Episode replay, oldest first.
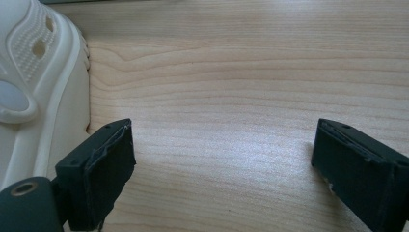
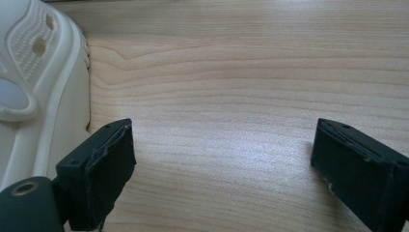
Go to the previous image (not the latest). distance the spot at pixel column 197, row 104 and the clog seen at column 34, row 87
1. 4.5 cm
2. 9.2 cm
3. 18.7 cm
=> 2.
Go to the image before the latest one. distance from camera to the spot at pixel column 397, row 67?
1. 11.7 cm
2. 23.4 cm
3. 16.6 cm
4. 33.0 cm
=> 1.
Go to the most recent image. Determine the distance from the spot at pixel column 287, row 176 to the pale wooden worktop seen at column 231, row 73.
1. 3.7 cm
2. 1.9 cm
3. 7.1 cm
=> 3.
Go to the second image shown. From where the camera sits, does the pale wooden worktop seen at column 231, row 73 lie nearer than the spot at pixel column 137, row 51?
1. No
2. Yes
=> 2.
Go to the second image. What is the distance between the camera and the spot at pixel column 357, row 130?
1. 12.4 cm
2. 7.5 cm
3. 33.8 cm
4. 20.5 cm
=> 2.
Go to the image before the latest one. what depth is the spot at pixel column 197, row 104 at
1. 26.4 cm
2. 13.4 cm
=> 2.
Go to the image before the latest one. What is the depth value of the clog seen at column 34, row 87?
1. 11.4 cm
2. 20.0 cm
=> 1.
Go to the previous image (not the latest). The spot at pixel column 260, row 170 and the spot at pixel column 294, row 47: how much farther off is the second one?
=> 3.0 cm.
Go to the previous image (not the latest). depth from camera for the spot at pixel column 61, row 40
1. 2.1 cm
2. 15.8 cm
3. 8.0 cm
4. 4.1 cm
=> 2.
